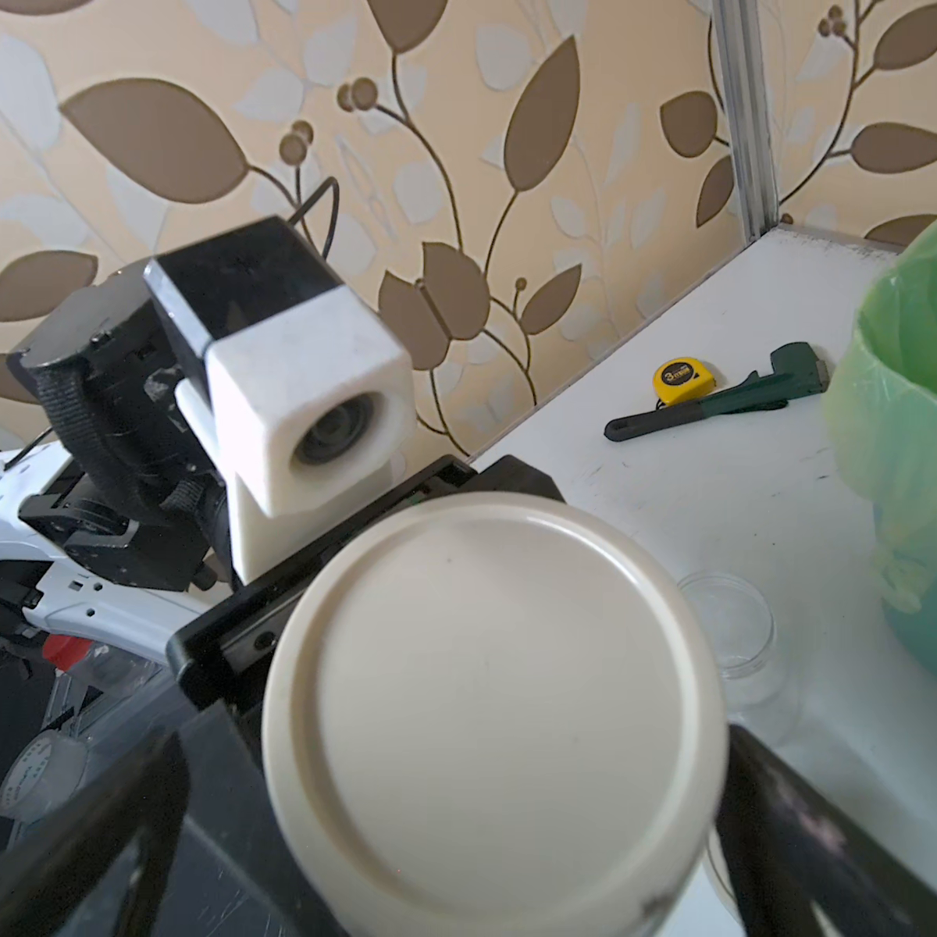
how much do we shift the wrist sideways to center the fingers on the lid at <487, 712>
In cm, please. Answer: 0.8 centimetres to the right
